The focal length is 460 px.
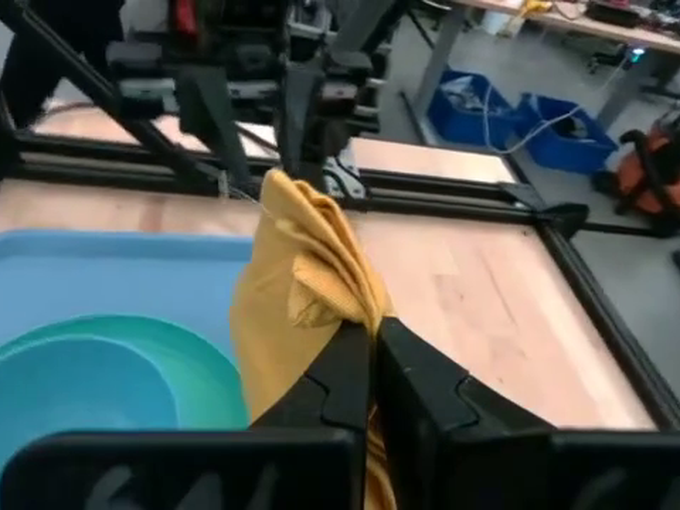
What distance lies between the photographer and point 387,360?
0.086 metres

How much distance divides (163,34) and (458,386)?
0.292 m

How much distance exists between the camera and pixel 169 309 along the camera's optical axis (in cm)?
44.9

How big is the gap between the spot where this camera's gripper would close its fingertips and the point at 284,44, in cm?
25.6

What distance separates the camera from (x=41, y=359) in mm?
316

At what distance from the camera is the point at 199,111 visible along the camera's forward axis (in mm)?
290

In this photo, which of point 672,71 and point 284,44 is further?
point 672,71

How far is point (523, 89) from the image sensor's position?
3.256 m

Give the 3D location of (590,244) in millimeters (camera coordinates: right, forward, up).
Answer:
(1199, 2237, 51)

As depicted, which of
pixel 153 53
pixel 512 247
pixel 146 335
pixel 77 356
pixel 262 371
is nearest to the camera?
pixel 262 371

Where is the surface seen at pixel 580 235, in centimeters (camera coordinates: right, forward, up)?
(116.7, 226.6, 9.3)

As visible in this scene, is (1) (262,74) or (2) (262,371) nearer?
(2) (262,371)

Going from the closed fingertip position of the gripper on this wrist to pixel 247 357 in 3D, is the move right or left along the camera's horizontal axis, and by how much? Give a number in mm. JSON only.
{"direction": "left", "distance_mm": 32}

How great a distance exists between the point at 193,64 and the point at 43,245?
29.1 centimetres

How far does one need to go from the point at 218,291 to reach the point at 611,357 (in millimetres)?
465

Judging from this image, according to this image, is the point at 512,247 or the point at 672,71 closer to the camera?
the point at 512,247

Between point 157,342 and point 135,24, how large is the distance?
0.824 feet

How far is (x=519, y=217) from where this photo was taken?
696 mm

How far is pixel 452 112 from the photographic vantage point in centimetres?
253.3

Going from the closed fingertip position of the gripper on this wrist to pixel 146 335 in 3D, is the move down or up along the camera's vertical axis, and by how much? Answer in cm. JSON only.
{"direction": "down", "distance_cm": 5.1}

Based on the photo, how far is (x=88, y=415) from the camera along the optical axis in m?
0.331

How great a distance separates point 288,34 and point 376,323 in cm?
26.7

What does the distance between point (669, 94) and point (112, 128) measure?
4.367 m

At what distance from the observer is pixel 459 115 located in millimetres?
2522

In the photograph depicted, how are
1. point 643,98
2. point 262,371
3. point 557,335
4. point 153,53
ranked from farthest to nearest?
point 643,98 → point 557,335 → point 153,53 → point 262,371

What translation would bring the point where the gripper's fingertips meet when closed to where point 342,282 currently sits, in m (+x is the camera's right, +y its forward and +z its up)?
(-0.006, -0.004, 0.013)

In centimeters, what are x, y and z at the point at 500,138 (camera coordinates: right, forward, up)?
(92.1, 266.4, 67.2)
